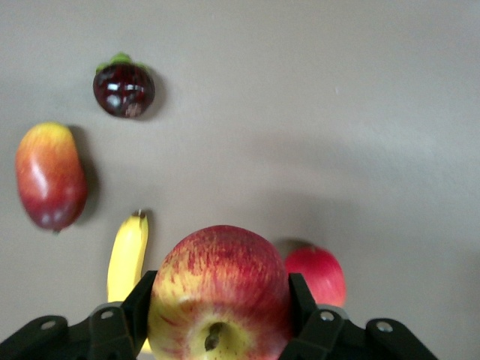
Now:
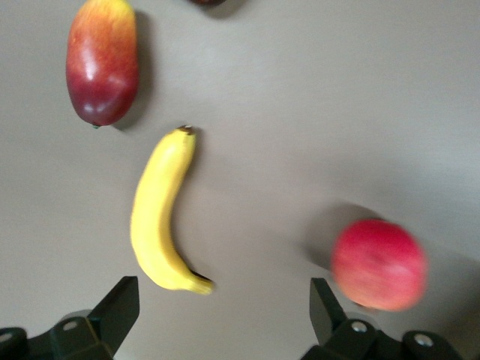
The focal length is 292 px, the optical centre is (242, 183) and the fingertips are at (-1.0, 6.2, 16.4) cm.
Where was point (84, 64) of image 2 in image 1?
[37, 187]
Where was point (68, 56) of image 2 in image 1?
[19, 183]
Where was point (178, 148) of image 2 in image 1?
[136, 233]
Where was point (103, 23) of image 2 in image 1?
[46, 150]
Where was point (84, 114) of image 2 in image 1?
[44, 225]
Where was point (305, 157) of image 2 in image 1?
[242, 211]
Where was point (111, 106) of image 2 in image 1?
[67, 212]
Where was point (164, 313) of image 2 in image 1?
out of view
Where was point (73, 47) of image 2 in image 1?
[23, 175]
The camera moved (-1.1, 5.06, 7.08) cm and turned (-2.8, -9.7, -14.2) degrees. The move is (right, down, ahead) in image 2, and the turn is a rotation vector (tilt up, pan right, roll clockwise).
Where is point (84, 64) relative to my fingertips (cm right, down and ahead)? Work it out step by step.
In image 1: (37, 187)
Lens distortion: small
With the camera's turn undone = (37, 187) rotated by (2.8, 9.7, 14.2) degrees = (109, 133)
Shift in y = 133 - 64 = 69 px
Pixels from centre = 133 - 183 = -50 px
Depth = (focal length * move down - pixels from centre * move ahead) / shift = (292 * 5.06 - (-50) * 7.08) / 69 = (1477.52 - (-354)) / 69 = 1831.52 / 69 = 26.5 cm
Right of the camera ~ -14.5 cm
Down from the camera ~ -11.0 cm
Offset = (right, down, depth) - fingertips = (-14.5, -11.0, 26.5) - (-1.0, 6.2, 16.4) = (-13.5, -17.2, 10.1) cm
Would the fingertips close on that exact spot? no
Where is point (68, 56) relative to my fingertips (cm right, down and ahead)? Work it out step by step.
In image 1: (19, 183)
Lens distortion: small
With the camera's turn undone = (19, 183) rotated by (2.8, 9.7, 14.2) degrees = (95, 126)
Shift in y = 126 - 56 = 70 px
Pixels from centre = 126 - 183 = -57 px
Depth = (focal length * move down - pixels from centre * move ahead) / shift = (292 * 5.06 - (-57) * 7.08) / 70 = (1477.52 - (-403.56)) / 70 = 1881.08 / 70 = 26.9 cm
Right of the camera ~ -16.2 cm
Down from the camera ~ -11.8 cm
Offset = (right, down, depth) - fingertips = (-16.2, -11.8, 26.9) - (-1.0, 6.2, 16.4) = (-15.2, -18.0, 10.5) cm
Would the fingertips close on that exact spot? no
